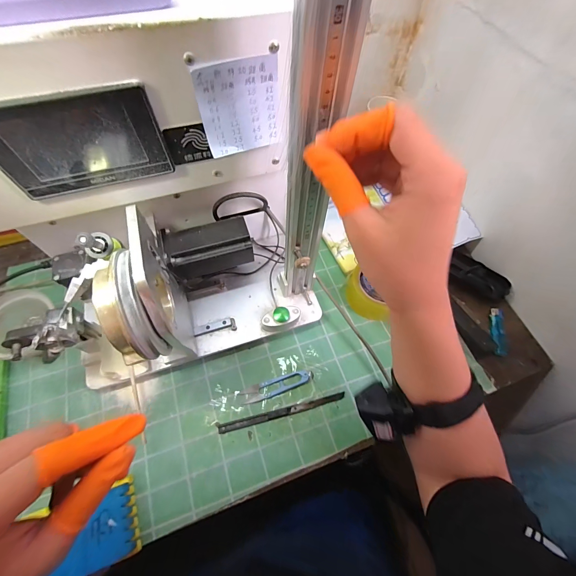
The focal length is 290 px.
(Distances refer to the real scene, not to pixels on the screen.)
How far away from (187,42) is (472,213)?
0.500 meters

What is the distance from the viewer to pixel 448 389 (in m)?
0.245

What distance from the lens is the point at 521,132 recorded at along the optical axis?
39.7 centimetres

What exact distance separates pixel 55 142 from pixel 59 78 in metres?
0.053

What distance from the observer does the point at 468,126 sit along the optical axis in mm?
462

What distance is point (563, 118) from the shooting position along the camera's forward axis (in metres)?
0.353

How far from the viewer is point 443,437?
10.48 inches

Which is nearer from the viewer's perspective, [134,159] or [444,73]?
[134,159]

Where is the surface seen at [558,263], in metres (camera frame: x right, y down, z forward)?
(0.391, -0.035, 0.421)

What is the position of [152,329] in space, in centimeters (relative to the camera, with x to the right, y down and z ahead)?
(-13.3, 4.1, 28.7)

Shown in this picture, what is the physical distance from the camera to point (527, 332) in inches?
18.84

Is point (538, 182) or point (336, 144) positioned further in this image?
point (538, 182)

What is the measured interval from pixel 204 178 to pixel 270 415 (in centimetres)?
31.7

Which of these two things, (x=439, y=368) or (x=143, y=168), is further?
(x=143, y=168)

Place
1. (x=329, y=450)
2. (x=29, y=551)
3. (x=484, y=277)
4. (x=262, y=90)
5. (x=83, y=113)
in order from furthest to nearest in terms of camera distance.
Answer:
1. (x=484, y=277)
2. (x=329, y=450)
3. (x=262, y=90)
4. (x=83, y=113)
5. (x=29, y=551)

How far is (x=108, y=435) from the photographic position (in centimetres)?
18.8

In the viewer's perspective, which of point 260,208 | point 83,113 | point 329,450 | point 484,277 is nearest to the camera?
point 83,113

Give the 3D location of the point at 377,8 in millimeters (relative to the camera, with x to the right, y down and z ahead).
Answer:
(147, -460, 479)

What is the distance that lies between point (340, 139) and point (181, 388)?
384mm

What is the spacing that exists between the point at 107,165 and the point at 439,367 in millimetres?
345

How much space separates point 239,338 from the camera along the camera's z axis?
1.442ft

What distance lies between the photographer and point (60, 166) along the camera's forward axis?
264mm

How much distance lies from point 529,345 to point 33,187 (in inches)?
26.92
